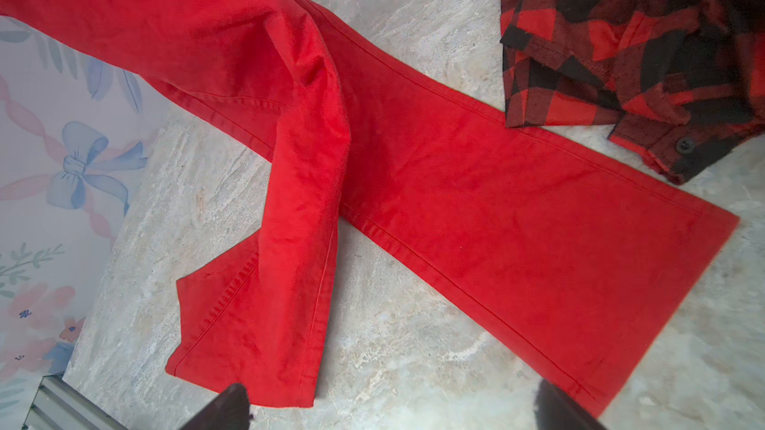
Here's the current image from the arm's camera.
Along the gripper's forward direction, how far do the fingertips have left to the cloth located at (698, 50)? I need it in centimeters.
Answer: 19.9cm.
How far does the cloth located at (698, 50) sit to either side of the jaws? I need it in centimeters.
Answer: 23.3cm to the right.
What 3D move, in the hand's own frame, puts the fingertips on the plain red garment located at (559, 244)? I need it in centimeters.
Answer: 14.6cm to the right, 4.7cm down, 16.8cm forward.
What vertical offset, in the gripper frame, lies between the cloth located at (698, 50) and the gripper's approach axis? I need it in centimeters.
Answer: 9.4cm up.
